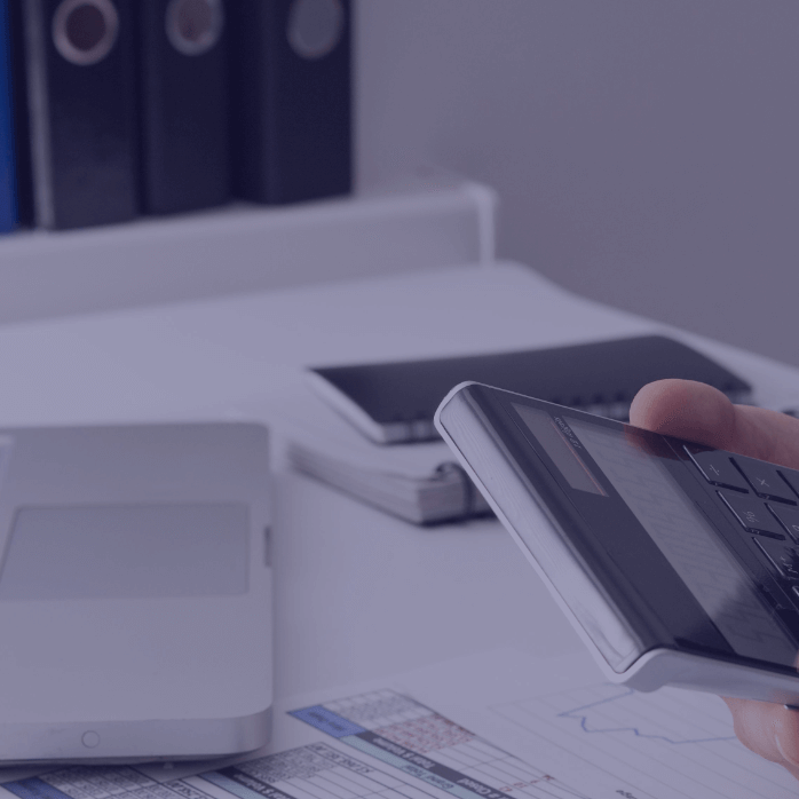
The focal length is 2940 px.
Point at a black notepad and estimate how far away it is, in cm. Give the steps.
Pixel: (514, 371)
Opposite edges: (325, 397), (738, 376)
Span in the image = √((738 - 325)² + (397 - 376)²) = 414 px
True span ≈ 15.5 cm
Depth = focal length × true span / span in the image = 2940 × 15.5 / 414 = 110.1 cm
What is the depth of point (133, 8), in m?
1.300
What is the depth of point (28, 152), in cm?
133.6
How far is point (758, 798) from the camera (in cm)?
78.6
